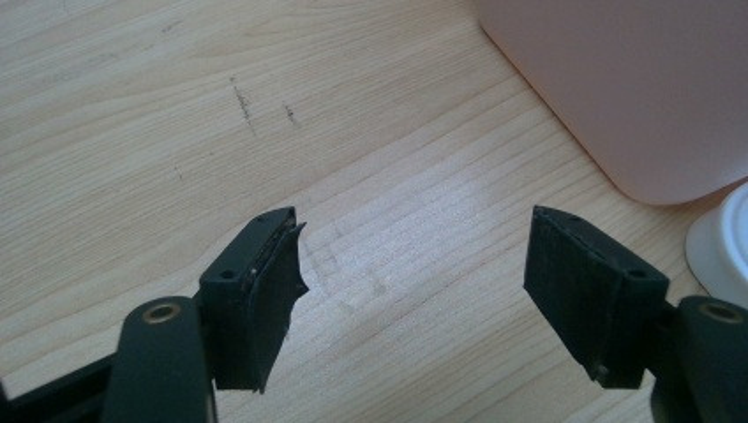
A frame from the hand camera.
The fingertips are 2.4 inches off the work surface.
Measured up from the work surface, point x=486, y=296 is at 0.0 inches.
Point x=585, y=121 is 0.6 inches above the work surface.
